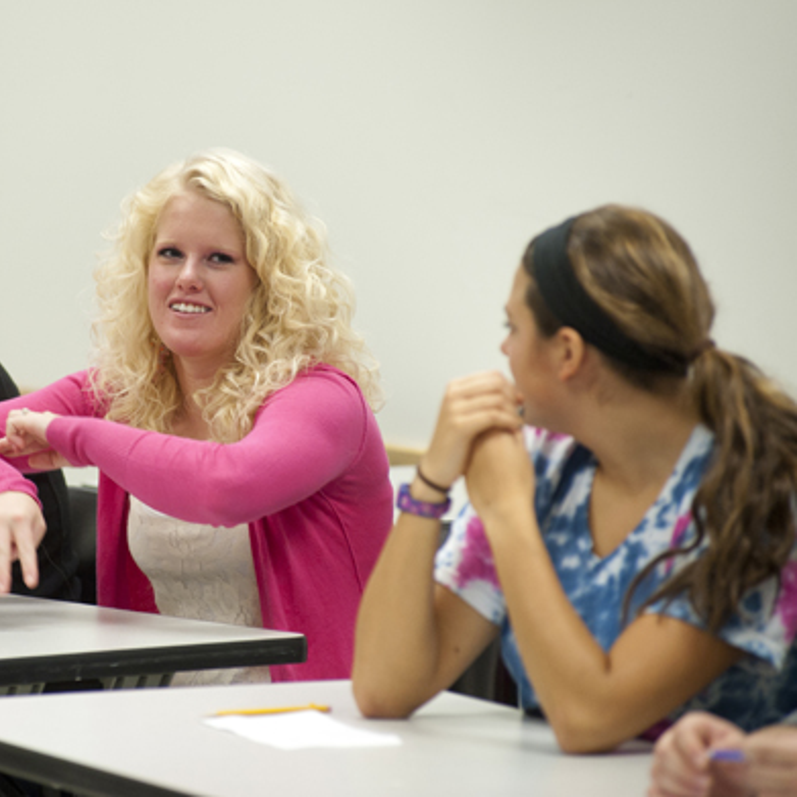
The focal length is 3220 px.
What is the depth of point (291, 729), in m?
3.501
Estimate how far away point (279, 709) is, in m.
3.560
